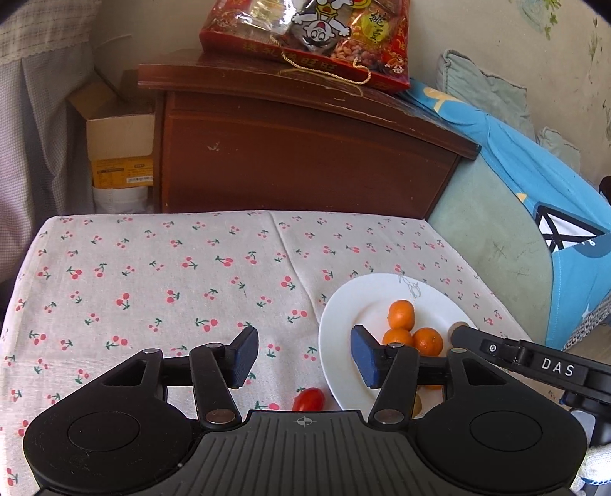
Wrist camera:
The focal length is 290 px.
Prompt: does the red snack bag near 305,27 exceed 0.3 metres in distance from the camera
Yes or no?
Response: yes

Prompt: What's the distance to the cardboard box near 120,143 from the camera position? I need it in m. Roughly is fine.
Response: 0.36

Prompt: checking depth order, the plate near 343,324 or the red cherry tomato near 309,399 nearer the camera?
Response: red cherry tomato

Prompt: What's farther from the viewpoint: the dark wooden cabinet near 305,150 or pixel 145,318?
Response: dark wooden cabinet near 305,150

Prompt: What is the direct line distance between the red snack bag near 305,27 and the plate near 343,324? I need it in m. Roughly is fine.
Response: 0.46

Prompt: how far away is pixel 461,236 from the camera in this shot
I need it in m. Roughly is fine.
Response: 0.43

